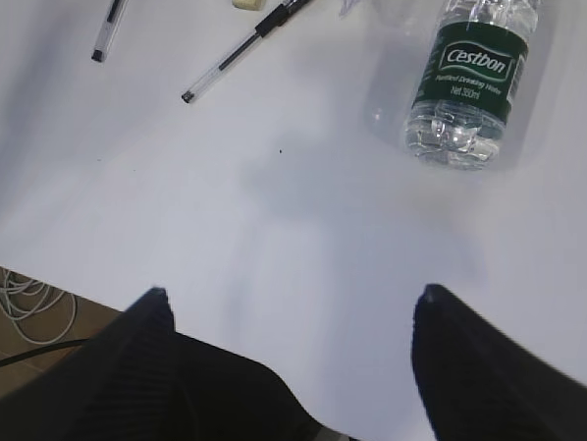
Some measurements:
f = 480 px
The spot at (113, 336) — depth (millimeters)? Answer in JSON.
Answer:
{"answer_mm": 92}
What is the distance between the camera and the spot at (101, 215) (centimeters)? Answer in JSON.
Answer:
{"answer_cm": 41.1}
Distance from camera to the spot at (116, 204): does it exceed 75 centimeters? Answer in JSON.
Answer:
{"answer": false}
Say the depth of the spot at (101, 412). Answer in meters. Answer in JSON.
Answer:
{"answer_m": 0.079}
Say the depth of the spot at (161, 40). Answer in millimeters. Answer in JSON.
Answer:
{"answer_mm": 417}
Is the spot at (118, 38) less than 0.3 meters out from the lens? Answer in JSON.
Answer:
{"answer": false}
